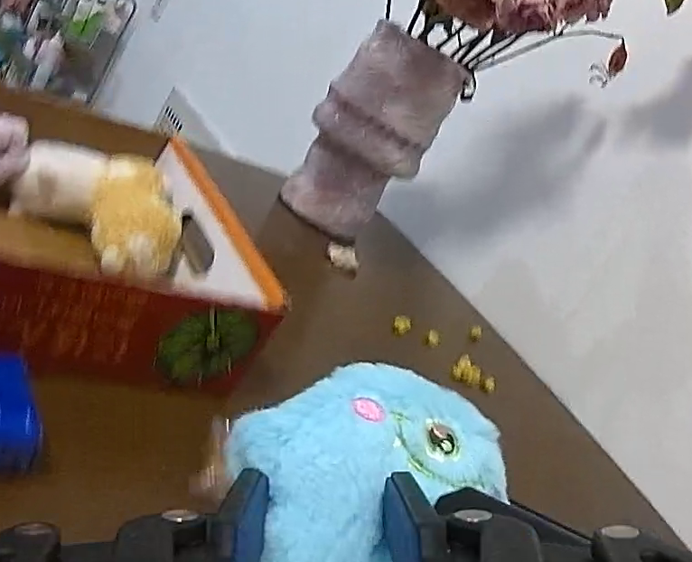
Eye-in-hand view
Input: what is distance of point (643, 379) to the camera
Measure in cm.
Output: around 68.2 cm
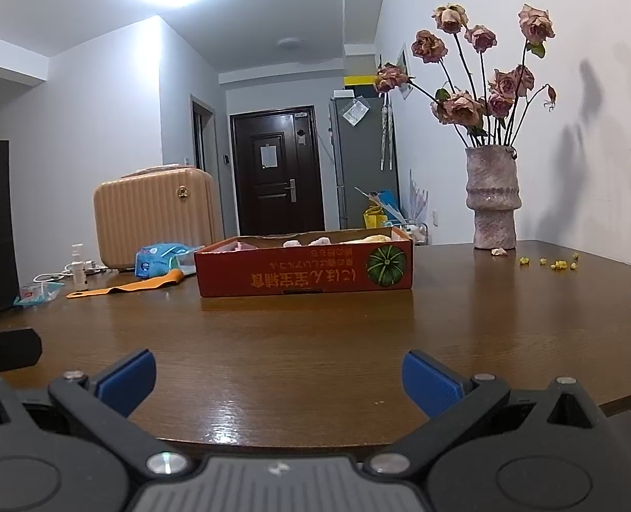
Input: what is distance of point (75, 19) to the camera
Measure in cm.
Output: around 236.0 cm
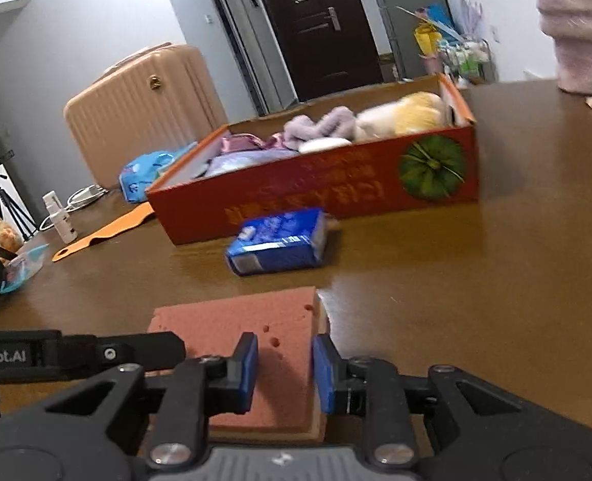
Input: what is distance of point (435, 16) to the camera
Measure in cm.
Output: around 223.9 cm
